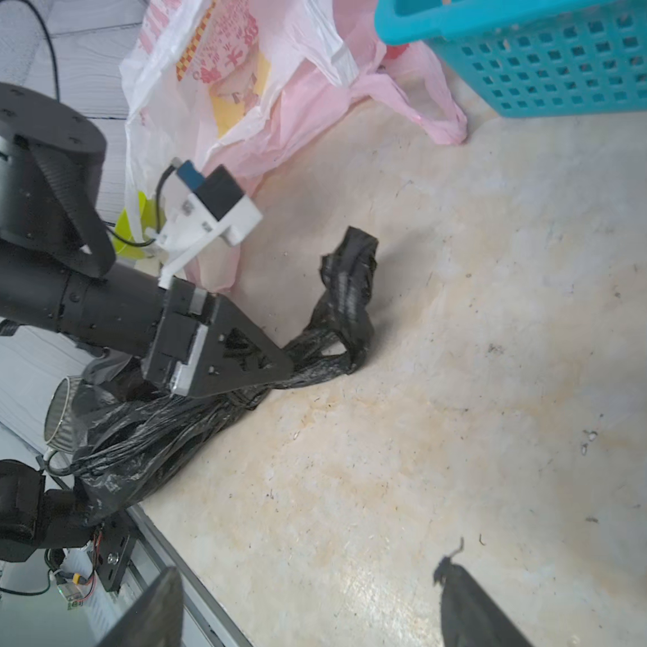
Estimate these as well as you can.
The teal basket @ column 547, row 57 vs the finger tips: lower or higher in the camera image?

In the camera image, the teal basket @ column 547, row 57 appears higher than the finger tips.

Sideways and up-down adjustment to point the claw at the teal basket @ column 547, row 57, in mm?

110 millimetres to the right and 127 millimetres up in the gripper's frame.

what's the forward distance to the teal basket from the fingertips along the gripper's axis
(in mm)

About 160 millimetres.

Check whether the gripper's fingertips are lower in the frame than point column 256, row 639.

No.

